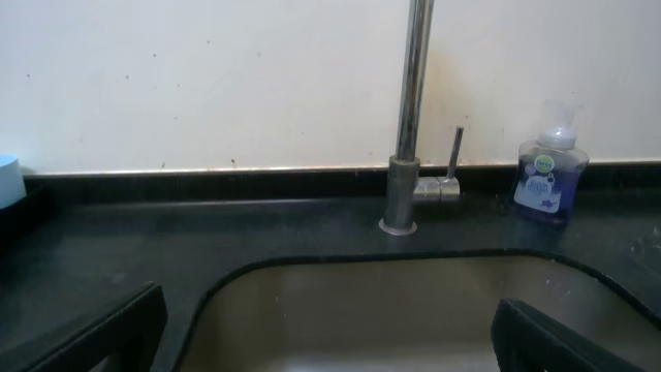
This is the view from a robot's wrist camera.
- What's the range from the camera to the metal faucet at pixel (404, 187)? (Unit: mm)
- 414mm
